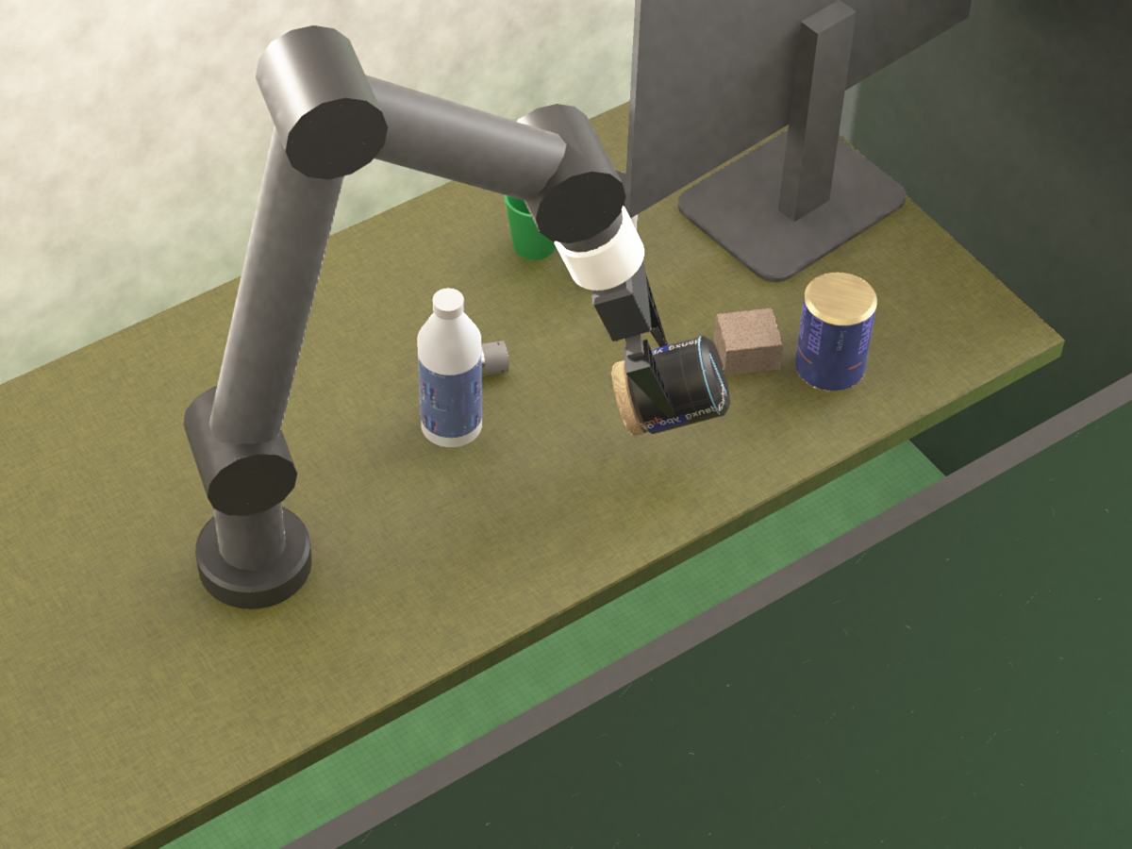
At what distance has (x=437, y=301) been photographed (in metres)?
2.31

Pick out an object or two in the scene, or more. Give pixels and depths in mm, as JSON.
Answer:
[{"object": "can", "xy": [835, 331], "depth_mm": 2419}, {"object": "bottle", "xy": [450, 373], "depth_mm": 2348}]

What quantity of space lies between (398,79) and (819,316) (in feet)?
1.93

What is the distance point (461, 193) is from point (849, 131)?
2.027 ft

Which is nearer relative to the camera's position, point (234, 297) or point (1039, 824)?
point (1039, 824)

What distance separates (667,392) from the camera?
2289 mm

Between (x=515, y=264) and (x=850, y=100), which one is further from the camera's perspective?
(x=850, y=100)

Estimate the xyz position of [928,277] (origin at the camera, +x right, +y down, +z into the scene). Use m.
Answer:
(0.396, -0.160, 2.604)

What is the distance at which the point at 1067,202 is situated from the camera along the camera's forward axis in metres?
2.72

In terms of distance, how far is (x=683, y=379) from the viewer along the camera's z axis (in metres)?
2.31

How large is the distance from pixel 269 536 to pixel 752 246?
0.67 m

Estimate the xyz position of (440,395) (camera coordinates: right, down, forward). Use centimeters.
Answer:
(-12.5, -2.9, 237.6)

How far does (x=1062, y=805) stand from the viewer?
2352mm

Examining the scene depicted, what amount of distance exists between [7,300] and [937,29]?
105.9cm

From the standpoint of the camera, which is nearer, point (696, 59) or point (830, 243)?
point (696, 59)

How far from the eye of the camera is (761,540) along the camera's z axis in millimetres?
3139

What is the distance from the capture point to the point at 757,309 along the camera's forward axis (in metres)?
2.51

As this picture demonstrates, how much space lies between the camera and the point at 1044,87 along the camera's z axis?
104.95 inches
